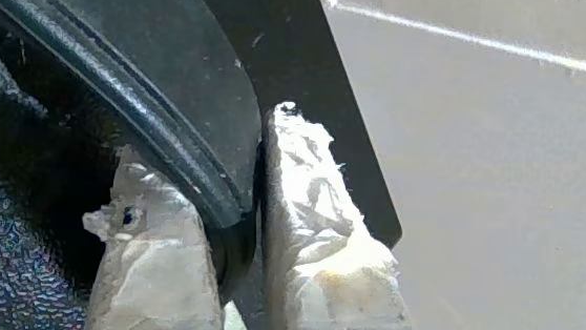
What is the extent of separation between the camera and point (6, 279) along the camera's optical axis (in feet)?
0.399

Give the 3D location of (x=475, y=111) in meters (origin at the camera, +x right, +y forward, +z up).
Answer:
(0.126, 0.515, 0.037)

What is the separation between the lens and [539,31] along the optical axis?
46.9 centimetres

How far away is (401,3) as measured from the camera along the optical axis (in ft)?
1.606

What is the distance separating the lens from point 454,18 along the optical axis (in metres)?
0.487

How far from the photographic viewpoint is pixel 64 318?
0.131m

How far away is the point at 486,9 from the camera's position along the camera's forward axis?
1.524ft

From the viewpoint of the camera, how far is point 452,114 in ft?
1.702

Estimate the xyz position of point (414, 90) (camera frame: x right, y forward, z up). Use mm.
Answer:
(86, 527, 54)

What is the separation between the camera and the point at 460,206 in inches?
20.80

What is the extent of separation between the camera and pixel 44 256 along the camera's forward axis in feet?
0.413

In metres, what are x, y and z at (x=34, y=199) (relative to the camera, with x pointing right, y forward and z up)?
(-0.049, 0.122, -0.007)
